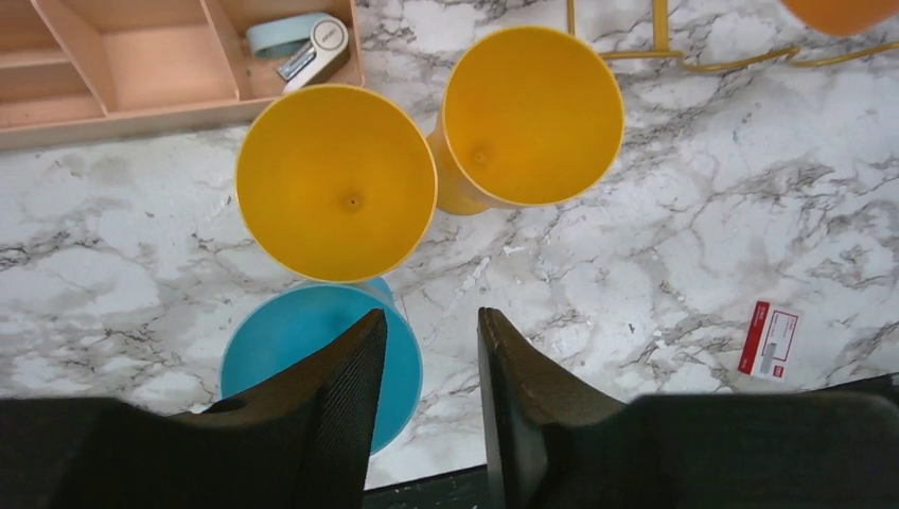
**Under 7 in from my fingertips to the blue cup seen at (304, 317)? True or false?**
True

